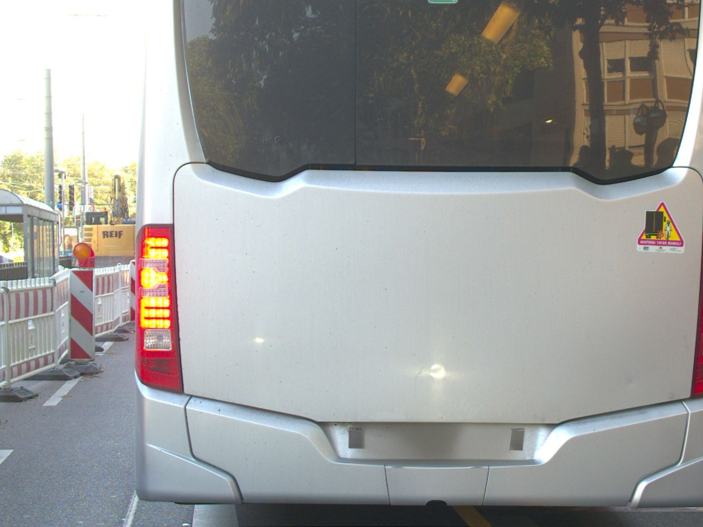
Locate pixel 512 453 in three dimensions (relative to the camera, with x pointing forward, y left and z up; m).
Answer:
(6.13, -0.65, -0.77)

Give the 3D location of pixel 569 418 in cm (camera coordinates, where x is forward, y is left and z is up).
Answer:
(607, -88, -62)

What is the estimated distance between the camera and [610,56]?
605cm

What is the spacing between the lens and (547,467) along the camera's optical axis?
6.08 meters

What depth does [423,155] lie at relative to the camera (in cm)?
609

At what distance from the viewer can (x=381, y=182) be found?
6103 mm

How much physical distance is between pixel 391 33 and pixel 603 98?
89 centimetres

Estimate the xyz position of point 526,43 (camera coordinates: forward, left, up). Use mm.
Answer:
(6080, -707, 882)

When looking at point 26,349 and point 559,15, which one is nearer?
point 559,15

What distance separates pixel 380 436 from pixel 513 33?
1.70 metres

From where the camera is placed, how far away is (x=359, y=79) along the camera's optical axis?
6.09 meters

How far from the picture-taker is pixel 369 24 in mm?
6067

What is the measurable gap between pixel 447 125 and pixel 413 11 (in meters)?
0.48

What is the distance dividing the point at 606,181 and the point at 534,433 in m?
1.05

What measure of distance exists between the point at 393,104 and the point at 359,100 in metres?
0.15

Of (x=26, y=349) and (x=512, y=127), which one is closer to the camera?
(x=512, y=127)

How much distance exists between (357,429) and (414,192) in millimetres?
977

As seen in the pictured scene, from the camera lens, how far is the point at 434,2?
6.03 meters

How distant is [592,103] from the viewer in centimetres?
603

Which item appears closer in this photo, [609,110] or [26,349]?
[609,110]

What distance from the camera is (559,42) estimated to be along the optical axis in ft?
19.8
